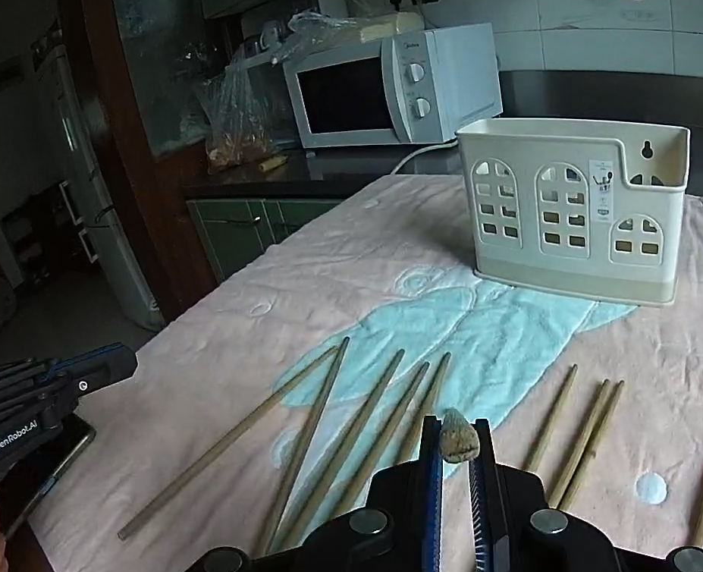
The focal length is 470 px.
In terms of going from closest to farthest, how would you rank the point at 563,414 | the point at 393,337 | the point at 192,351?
the point at 563,414 → the point at 393,337 → the point at 192,351

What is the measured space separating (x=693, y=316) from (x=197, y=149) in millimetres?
1381

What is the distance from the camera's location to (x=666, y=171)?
31.1 cm

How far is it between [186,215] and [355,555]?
4.715 feet

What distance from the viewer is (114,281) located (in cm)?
223.5

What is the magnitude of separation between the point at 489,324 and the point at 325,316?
0.159 meters

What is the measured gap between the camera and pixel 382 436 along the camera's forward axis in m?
0.301

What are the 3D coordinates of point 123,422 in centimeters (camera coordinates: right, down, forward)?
(-22.0, 12.2, 39.1)

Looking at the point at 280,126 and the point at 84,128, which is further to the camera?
the point at 84,128

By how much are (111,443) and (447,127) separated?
2.702 ft

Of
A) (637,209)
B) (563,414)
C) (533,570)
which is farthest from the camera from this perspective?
(637,209)

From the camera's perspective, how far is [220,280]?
1475 millimetres

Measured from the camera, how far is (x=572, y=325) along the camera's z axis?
34.1 centimetres

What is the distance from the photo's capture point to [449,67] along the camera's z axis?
0.873 metres

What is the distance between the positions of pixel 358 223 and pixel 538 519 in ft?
1.916

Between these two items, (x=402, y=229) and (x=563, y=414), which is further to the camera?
(x=402, y=229)

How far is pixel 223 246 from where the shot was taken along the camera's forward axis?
1.338 metres

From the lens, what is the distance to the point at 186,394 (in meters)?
0.403

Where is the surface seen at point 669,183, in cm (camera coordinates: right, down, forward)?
(25.2, -8.9, 30.9)

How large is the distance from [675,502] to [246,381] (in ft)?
1.109

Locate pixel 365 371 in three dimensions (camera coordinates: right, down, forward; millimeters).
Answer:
(10, 68, 368)

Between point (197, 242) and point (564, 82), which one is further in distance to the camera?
point (197, 242)

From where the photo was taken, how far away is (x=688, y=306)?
0.316m
